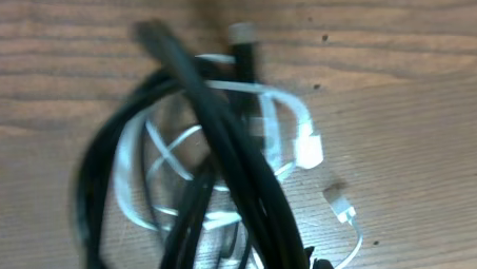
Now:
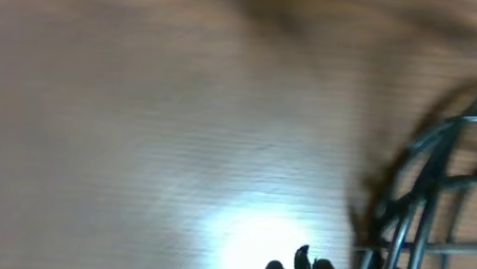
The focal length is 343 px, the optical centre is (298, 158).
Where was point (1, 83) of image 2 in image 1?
[0, 191]
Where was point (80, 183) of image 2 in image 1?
[67, 244]
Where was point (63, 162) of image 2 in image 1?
[53, 233]
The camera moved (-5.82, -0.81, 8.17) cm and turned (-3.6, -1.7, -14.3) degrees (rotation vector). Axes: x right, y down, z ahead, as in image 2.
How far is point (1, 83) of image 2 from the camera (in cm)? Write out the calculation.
Same point in image 1: (0, 191)
Lens distortion: too large to triangulate
Depth ≈ 15.5 cm
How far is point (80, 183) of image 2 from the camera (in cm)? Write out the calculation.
Same point in image 1: (67, 244)
Lens distortion: small
Without the rotation = (67, 244) rotated by (3.6, 1.7, 14.3) degrees = (72, 164)
Shift in y = 164 - 183 = -19 px
Pixels from centre = 164 - 158 = 6 px
Depth = (focal length · move down - pixels from centre · move ahead) / shift = (343 · (-0.81) - 6 · 8.17) / (-19) = (-277.83 - 49.02) / (-19) = -326.85 / (-19) = 17.2 cm
